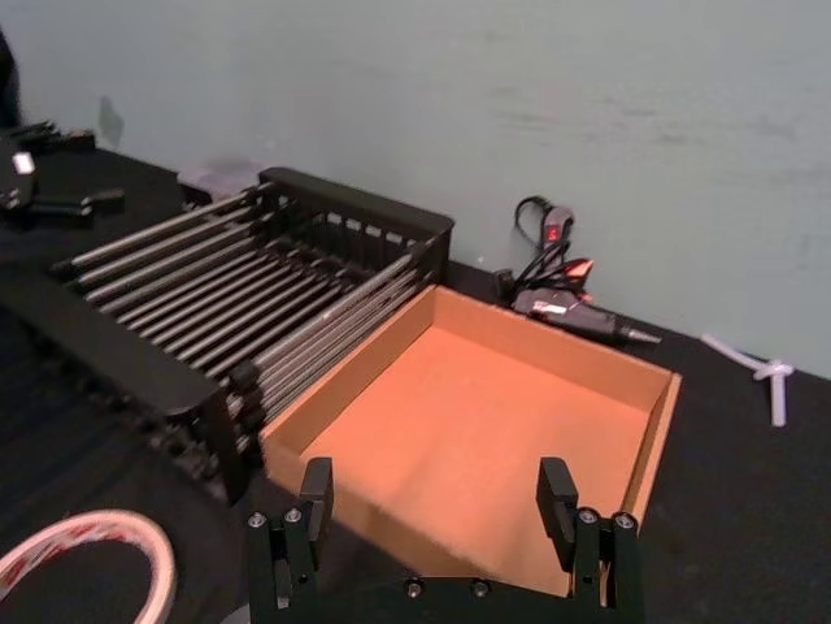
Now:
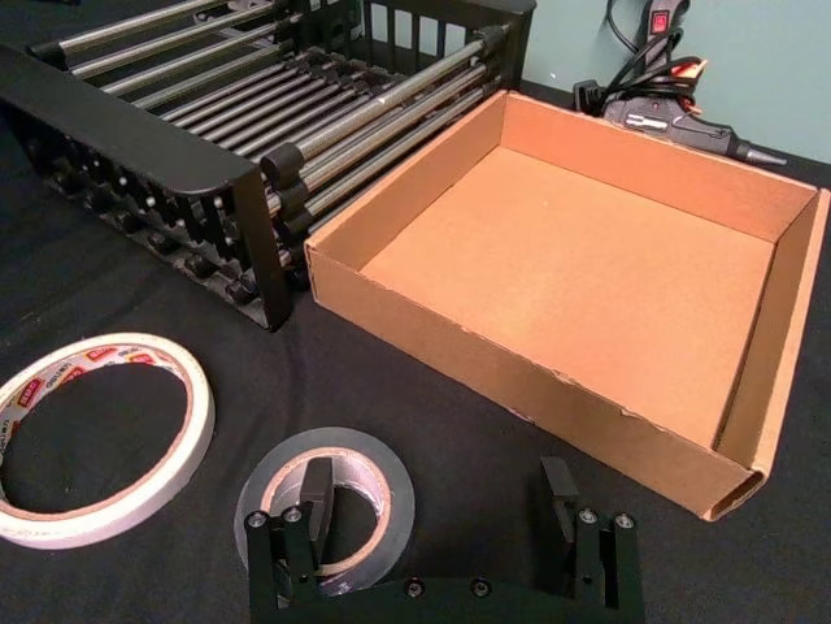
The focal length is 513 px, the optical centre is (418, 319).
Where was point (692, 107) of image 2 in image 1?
[584, 296]
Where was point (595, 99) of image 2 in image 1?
[509, 287]
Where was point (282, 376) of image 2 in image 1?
[235, 547]
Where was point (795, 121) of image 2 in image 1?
[666, 306]
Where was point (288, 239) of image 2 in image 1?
[247, 429]
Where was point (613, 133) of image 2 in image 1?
[519, 323]
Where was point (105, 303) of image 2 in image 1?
[88, 480]
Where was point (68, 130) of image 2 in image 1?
[78, 354]
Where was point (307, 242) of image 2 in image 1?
[260, 433]
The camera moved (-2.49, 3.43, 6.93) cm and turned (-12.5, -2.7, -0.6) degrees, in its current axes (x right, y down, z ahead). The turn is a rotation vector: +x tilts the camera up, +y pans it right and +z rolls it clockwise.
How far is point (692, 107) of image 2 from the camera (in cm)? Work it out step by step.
Match in image 1: (584, 296)
Lens distortion: small
With the camera's turn undone = (584, 296) rotated by (12.5, 2.7, 0.6) degrees = (618, 181)
Disparity in x = 618 - 692 = -74 px
Pixels from centre = 618 - 418 = 200 px
Depth = (focal length * move right - pixels from centre * move ahead) / disparity = (513 * (-2.49) - 200 * 6.93) / (-74) = (-1277.37 - 1386) / (-74) = -2663.37 / (-74) = 36.0 cm
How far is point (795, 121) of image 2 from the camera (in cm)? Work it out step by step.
Match in image 1: (666, 306)
Lens distortion: small
With the camera's turn undone = (666, 306) rotated by (12.5, 2.7, 0.6) degrees = (705, 193)
Disparity in x = 705 - 795 = -90 px
Pixels from centre = 705 - 418 = 287 px
Depth = (focal length * move right - pixels from centre * move ahead) / disparity = (513 * (-2.49) - 287 * 6.93) / (-90) = (-1277.37 - 1988.91) / (-90) = -3266.28 / (-90) = 36.3 cm
